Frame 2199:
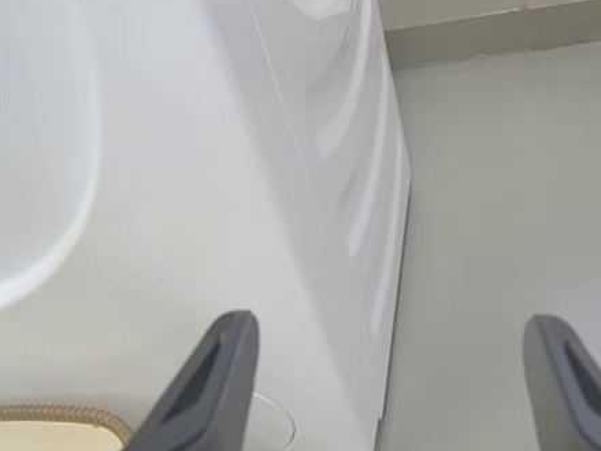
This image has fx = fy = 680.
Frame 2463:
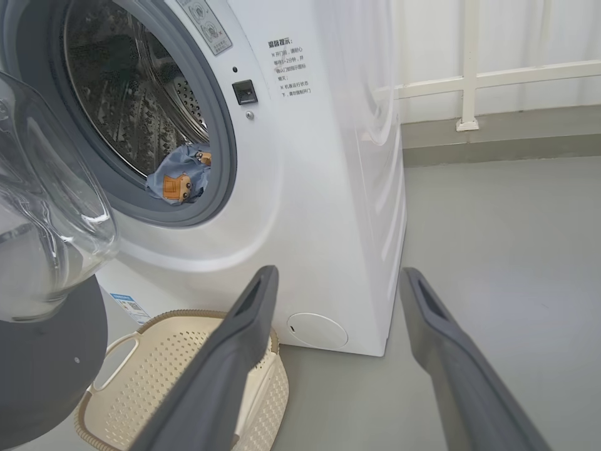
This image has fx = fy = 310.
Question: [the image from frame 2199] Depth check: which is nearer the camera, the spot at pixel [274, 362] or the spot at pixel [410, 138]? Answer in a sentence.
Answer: The spot at pixel [274, 362] is the nearer one.

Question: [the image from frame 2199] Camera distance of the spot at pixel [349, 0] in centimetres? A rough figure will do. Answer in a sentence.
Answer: The spot at pixel [349, 0] sits about 56 cm away.

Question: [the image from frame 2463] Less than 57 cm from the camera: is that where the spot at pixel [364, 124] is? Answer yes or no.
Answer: yes

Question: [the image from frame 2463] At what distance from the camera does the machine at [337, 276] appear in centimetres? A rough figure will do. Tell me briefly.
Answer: Looks like 38 cm.

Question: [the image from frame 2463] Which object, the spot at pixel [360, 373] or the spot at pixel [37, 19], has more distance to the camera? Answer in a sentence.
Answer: The spot at pixel [360, 373] lies farther out.

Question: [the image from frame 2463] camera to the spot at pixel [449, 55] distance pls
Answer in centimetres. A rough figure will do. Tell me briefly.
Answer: Close to 89 cm.

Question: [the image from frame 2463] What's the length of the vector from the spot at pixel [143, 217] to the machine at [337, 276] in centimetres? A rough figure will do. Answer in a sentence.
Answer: That's roughly 32 cm.

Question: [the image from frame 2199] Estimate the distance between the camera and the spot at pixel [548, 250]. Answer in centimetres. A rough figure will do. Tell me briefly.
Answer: 65 cm from the camera.

